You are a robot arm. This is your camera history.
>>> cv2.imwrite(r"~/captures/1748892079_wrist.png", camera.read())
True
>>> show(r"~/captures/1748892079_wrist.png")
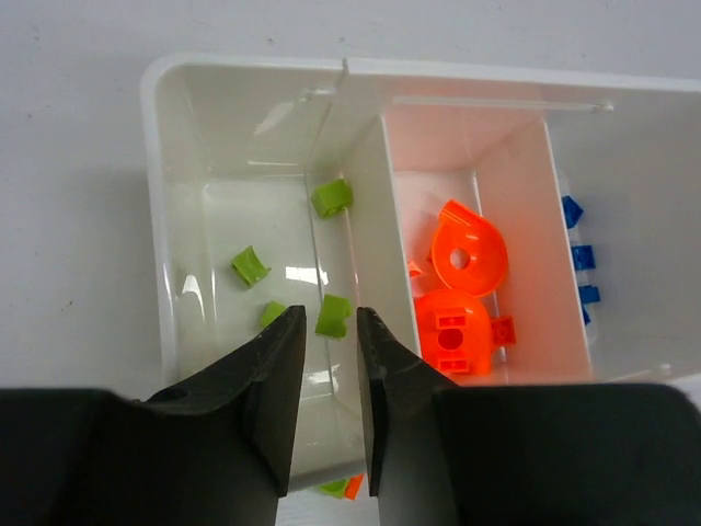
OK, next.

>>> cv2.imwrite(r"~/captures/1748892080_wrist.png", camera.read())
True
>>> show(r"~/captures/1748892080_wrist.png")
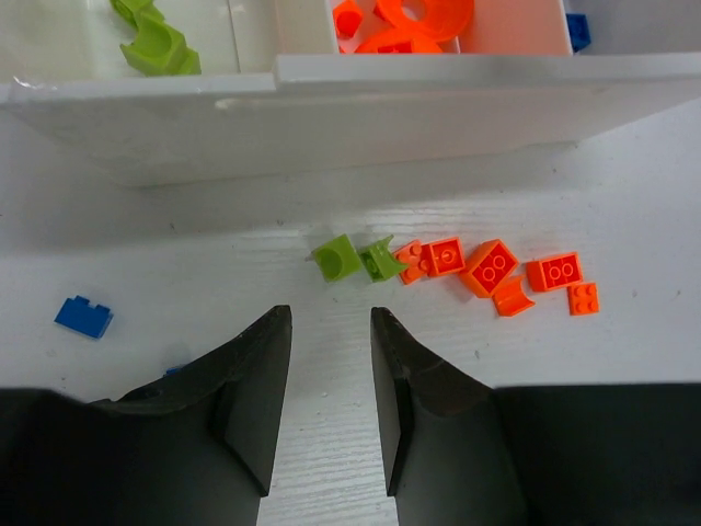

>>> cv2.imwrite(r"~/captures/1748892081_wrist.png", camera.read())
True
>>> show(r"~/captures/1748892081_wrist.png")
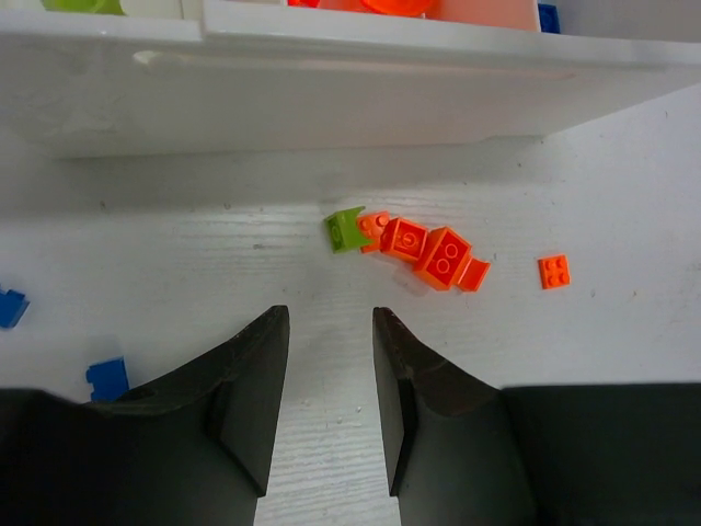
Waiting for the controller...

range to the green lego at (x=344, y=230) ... 17.6 centimeters.
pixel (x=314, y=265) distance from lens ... 18.1 centimeters.
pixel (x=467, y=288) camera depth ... 20.0 centimeters.
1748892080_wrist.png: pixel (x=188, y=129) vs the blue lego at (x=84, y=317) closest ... Pixel (x=188, y=129).
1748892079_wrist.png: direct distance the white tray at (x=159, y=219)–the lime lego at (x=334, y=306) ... 11.6 centimeters.
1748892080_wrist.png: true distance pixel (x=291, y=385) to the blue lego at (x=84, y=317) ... 8.3 centimeters.
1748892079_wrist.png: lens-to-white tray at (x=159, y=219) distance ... 13.3 centimeters.
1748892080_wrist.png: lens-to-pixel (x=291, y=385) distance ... 18.1 centimeters.
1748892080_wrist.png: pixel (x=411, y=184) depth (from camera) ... 20.4 centimeters.
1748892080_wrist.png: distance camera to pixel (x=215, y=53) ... 18.1 centimeters.
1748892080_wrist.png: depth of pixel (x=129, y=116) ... 9.7 centimeters.
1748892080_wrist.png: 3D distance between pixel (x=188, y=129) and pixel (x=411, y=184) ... 11.6 centimeters.
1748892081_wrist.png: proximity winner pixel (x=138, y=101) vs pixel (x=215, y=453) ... Pixel (x=215, y=453).
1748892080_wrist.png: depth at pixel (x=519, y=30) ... 16.9 centimeters.
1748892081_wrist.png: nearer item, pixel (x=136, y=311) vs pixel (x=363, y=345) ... Pixel (x=136, y=311).
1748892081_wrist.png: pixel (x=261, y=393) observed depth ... 10.4 centimeters.
